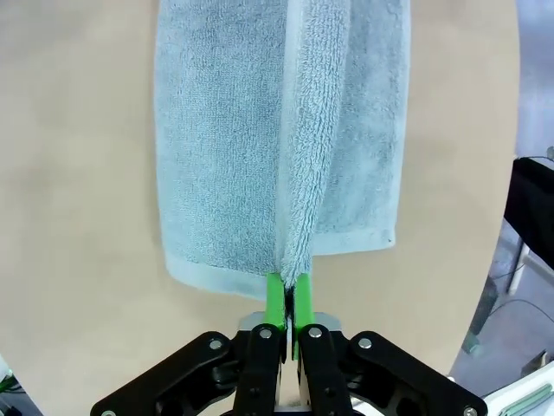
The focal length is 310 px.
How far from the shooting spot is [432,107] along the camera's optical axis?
8.29 inches

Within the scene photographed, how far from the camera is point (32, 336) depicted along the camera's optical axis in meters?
0.253

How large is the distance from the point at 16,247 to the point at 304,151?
0.272 m

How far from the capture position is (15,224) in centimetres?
20.8

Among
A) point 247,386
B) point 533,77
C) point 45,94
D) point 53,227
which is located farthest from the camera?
point 533,77

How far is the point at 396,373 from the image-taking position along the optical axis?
8.4cm

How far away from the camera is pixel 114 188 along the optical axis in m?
0.209

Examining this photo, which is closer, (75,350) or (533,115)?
(75,350)

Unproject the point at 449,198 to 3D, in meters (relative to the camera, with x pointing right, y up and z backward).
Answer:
(0.145, 0.014, -0.239)

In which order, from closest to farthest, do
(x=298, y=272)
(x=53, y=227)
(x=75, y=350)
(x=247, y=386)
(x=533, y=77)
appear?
(x=247, y=386) < (x=298, y=272) < (x=53, y=227) < (x=75, y=350) < (x=533, y=77)

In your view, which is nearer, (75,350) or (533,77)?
(75,350)

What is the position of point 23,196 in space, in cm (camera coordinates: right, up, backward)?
(-21.4, 1.6, -20.1)

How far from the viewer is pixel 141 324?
0.254m

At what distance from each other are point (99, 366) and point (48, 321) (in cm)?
7.3

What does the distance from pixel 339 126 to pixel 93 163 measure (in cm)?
18.0

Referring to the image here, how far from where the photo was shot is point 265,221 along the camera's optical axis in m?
0.208

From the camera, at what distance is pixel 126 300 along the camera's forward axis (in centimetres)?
24.4

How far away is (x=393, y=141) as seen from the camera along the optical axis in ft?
0.711

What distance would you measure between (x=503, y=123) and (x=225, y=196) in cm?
24.5

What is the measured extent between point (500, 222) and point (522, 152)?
4.517 ft

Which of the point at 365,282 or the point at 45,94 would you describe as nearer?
the point at 45,94

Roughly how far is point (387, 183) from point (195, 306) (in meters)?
0.184

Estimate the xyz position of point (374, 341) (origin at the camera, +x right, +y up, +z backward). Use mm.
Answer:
(33, -43, -99)
